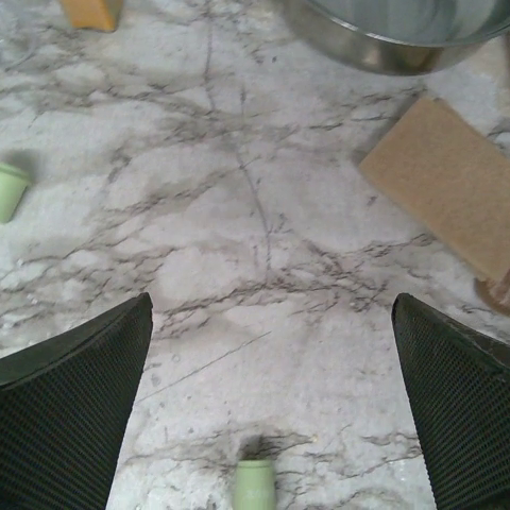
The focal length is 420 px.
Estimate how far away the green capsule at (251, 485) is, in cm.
29.4
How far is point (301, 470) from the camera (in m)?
0.309
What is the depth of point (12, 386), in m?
0.074
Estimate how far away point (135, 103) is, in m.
0.366
